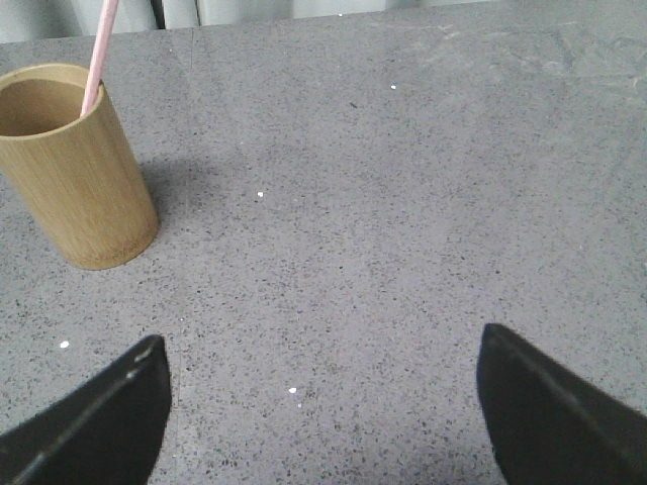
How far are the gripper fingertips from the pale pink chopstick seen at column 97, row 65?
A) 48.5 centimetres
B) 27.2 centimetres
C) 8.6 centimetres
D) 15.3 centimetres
B) 27.2 centimetres
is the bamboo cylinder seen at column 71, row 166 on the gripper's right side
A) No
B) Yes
A) No
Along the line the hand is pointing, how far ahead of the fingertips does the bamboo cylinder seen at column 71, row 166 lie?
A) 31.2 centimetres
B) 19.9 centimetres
B) 19.9 centimetres
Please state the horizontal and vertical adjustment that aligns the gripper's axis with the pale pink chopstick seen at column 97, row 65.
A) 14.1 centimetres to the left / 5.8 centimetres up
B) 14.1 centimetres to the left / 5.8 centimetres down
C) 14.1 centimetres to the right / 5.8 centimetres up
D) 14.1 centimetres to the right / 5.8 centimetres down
A) 14.1 centimetres to the left / 5.8 centimetres up
